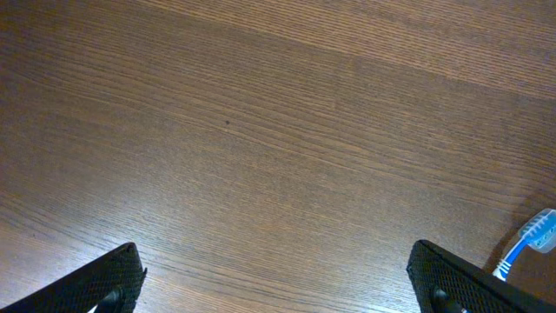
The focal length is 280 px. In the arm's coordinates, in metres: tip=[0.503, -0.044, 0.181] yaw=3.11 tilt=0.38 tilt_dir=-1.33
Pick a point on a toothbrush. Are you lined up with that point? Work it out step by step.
Toothbrush: pixel (537, 231)
Spot straight below the gripper: (298, 173)
Offset right in the picture: about 0.215 m
Offset up in the picture: about -0.044 m
Picture right, in the arm's axes = (cos(yaw), sin(yaw)) = (cos(3.11), sin(3.11)) = (-1.000, 0.032)
Picture up, in the arm's axes = (-sin(yaw), cos(yaw)) = (-0.032, -1.000)
Move = offset right * picture right + offset up * picture up = 0.215 * (-1.000, 0.032) + (-0.044) * (-0.032, -1.000) = (-0.214, 0.051) m
Target = tip + move = (0.503, -0.044) + (-0.214, 0.051) = (0.289, 0.007) m
Length of the move = sqrt((-0.214)^2 + 0.051^2) = 0.220 m
Lined up (within 0.02 m)? 0.220 >= 0.02, so no
